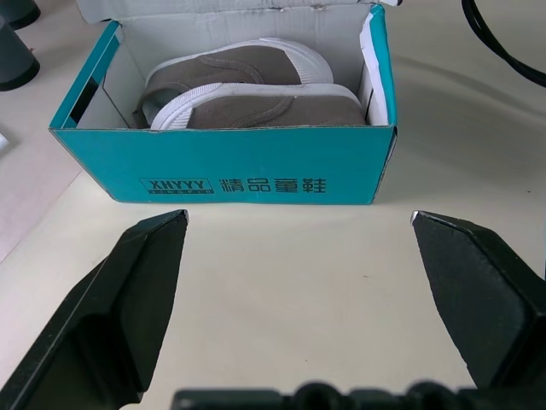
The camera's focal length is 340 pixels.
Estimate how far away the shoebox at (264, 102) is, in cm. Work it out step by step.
True span ~ 21.8 cm
Edge pixels: (62, 102), (394, 102)
Apparent span = 394 - 62 = 332 px
Depth = focal length * true span / apparent span = 340 * 21.8 / 332 = 22.3 cm
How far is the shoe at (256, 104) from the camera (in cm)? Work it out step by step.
True span ~ 14.3 cm
Edge pixels: (164, 107), (359, 102)
Apparent span = sqrt((359 - 164)**2 + (107 - 102)**2) = 195 px
Depth = focal length * true span / apparent span = 340 * 14.3 / 195 = 24.9 cm
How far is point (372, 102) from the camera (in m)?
0.24
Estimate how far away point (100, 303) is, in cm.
6.0
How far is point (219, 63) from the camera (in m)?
0.27
